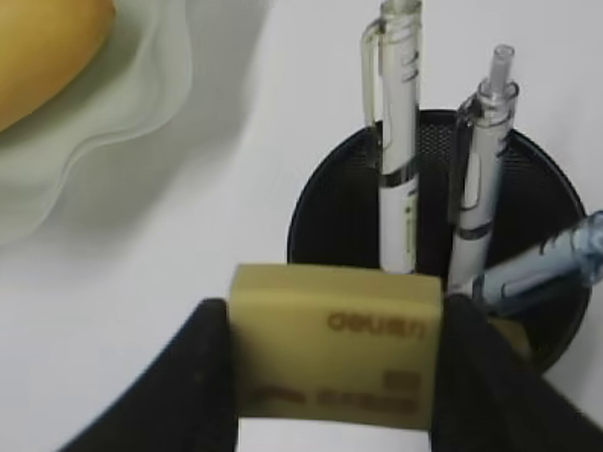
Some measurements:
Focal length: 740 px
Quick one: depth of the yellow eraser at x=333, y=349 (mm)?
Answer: 108 millimetres
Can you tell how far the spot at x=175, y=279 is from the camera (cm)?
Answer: 31.2 centimetres
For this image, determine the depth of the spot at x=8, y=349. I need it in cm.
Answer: 31.7 centimetres
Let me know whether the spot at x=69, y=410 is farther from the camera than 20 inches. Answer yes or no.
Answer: No
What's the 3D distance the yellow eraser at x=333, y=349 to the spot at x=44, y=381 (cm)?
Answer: 23.4 centimetres
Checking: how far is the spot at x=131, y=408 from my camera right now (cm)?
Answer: 8.7 centimetres
